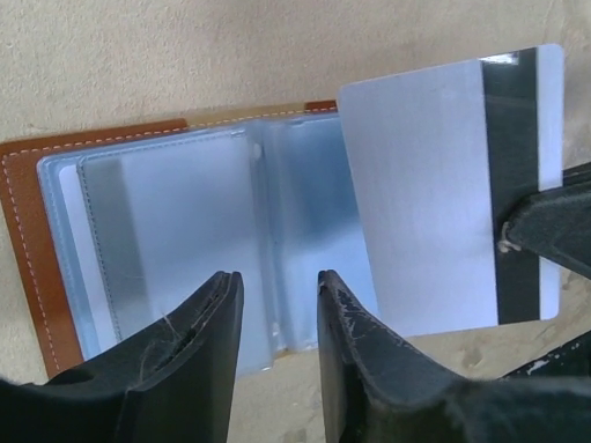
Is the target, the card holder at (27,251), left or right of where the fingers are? Left.
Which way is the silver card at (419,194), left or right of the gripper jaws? Right.
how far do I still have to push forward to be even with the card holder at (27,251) 0.4 inches.
